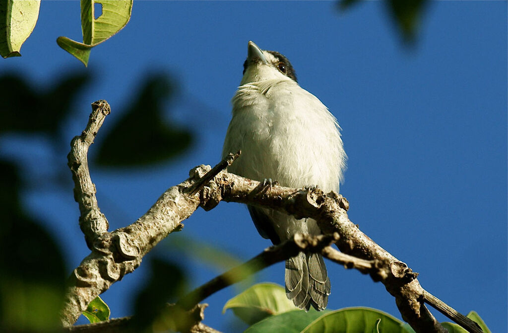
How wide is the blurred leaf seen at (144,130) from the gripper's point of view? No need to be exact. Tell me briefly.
In reality, the blurred leaf seen at (144,130) is 4 centimeters wide.
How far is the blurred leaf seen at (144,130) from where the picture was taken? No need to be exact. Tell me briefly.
From the lens, the blurred leaf seen at (144,130) is about 40 centimeters away.
